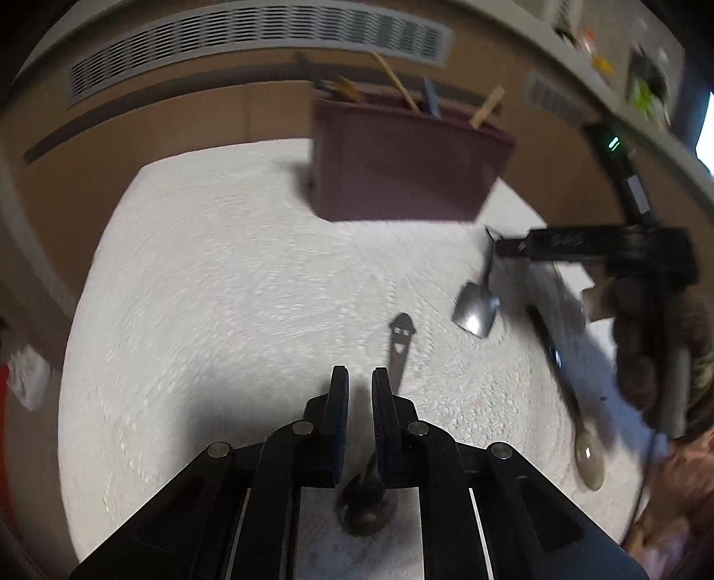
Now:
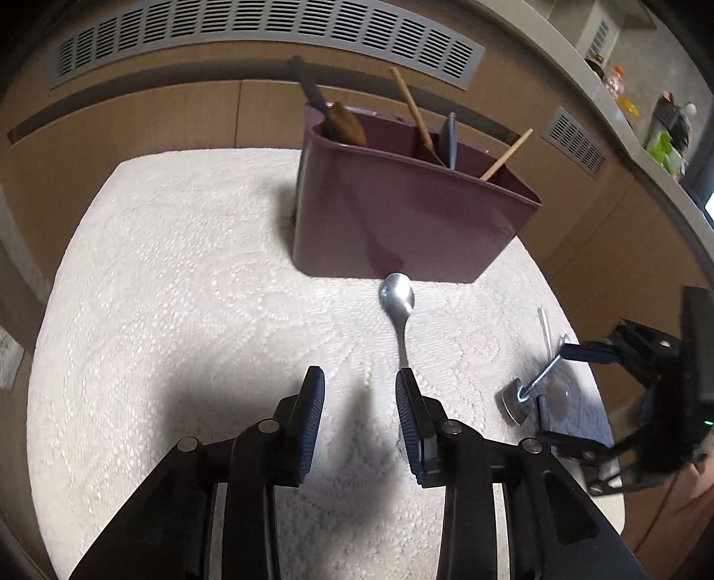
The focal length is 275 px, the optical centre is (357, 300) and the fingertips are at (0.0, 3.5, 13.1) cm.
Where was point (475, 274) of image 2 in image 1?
[471, 212]
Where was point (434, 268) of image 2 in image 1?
[437, 208]
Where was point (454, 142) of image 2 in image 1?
[435, 102]
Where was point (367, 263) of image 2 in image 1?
[380, 207]
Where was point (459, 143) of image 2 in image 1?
[440, 105]
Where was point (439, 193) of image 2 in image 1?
[429, 138]
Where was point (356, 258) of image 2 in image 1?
[371, 203]
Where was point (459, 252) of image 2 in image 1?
[455, 192]
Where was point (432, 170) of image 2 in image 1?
[420, 117]
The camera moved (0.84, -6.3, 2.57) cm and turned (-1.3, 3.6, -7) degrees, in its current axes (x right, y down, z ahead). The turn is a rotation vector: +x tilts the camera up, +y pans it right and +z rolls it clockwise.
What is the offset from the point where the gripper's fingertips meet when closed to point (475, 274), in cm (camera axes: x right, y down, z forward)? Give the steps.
In image 1: (471, 212)
Lens distortion: too large to triangulate
Depth ≈ 25.6 cm
Right of the camera ≈ 11.8 cm
Down from the camera ≈ -2.7 cm
Offset = (right, down, depth) - fingertips = (11.8, -2.7, 25.6) - (0.0, 3.5, 13.1) = (11.8, -6.2, 12.5) cm
Between the fingers? no
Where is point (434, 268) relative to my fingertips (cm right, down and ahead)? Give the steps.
In image 1: (437, 208)
Lens distortion: too large to triangulate
Depth ≈ 23.5 cm
Right of the camera ≈ 6.8 cm
Down from the camera ≈ -2.8 cm
Offset = (right, down, depth) - fingertips = (6.8, -2.8, 23.5) - (0.0, 3.5, 13.1) = (6.8, -6.3, 10.4) cm
Between the fingers? no
